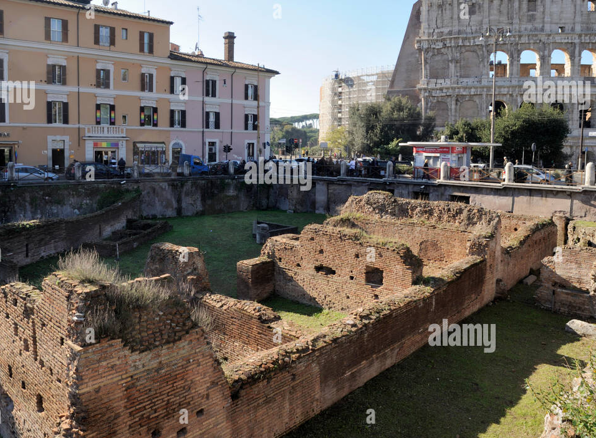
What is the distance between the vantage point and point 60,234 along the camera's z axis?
19982 millimetres

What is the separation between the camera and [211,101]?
138 feet

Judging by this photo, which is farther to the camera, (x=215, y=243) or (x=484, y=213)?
(x=215, y=243)

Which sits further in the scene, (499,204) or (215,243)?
(499,204)

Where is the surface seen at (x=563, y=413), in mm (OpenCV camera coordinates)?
(3377, 2471, 6855)

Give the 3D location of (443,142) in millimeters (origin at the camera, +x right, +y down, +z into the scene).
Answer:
(8697, -4602, 31468)

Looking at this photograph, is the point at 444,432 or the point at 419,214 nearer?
the point at 444,432

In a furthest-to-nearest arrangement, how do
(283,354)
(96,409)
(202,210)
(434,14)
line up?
(434,14)
(202,210)
(283,354)
(96,409)

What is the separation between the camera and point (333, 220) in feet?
55.2

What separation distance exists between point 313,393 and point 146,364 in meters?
3.41

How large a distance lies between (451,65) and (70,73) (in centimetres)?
4260

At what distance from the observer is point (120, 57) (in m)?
36.4

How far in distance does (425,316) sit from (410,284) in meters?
1.16

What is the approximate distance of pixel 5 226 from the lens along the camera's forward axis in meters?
17.9

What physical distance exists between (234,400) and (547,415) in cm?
478

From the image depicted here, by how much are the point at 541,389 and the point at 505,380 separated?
2.01 feet

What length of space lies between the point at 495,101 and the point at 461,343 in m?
52.1

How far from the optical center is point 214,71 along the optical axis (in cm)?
4186

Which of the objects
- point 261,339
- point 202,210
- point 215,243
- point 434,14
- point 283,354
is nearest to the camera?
point 283,354

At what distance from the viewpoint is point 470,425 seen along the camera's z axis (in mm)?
8482

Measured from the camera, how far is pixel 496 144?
30598 mm

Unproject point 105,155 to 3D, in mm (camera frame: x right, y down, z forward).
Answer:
(-14013, -4616, 37237)

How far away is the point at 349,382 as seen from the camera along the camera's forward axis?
9.23m
